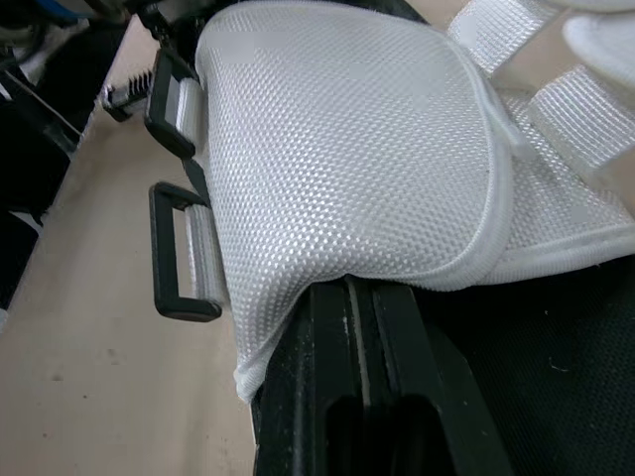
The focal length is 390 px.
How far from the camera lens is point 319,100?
93 millimetres

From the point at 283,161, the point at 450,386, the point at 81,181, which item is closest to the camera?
the point at 450,386

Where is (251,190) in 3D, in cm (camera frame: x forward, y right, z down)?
(8.3, -1.4, -1.0)

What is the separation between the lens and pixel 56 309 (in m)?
0.150

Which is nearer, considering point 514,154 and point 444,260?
point 444,260

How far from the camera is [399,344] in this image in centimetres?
6.1

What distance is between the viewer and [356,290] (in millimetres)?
69

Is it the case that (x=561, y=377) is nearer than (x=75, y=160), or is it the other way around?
(x=561, y=377)

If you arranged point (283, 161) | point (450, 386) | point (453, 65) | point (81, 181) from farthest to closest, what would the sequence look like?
point (81, 181) → point (453, 65) → point (283, 161) → point (450, 386)

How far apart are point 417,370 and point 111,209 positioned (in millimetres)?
167

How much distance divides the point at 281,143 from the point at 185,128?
4.0cm

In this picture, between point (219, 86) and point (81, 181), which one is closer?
point (219, 86)

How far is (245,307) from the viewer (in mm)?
75

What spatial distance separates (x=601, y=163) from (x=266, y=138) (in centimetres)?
8.4

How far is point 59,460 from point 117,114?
18.4cm

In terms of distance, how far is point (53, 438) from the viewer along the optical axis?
0.117 metres

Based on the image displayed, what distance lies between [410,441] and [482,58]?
0.361 feet

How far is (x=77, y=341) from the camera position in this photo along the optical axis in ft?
0.451

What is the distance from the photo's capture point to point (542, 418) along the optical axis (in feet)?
0.286

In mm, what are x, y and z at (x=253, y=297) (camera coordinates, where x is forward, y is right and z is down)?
(74, -12, 11)

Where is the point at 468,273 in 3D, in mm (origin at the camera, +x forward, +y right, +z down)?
(78, 30, 7)

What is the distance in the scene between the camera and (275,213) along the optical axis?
7.7 cm
